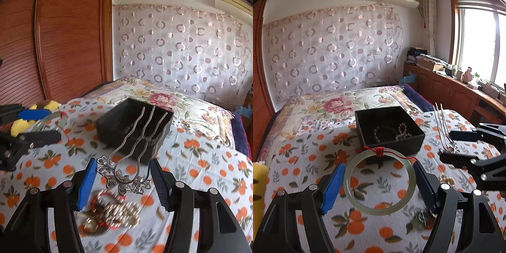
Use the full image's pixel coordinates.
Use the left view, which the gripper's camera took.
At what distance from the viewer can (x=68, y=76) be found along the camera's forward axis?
0.865m

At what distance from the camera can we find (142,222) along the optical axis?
0.441 feet

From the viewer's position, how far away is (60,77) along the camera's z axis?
804 millimetres

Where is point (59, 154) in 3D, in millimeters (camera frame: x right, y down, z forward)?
(-149, 61, 232)

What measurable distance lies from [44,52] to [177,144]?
953 mm

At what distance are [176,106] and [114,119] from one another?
0.825 m

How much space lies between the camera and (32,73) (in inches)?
23.20

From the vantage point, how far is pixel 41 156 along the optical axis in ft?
0.735

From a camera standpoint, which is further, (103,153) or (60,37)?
(60,37)

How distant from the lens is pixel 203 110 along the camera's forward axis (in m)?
0.918

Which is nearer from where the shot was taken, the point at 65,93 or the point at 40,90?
the point at 40,90

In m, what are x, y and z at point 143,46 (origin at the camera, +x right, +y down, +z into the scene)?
(0.285, -1.346, 1.676)

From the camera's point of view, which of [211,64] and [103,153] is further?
[211,64]

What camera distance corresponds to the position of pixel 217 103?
59.28 inches

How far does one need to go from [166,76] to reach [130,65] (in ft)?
2.171

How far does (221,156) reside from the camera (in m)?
0.222

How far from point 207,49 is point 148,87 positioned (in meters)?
1.201
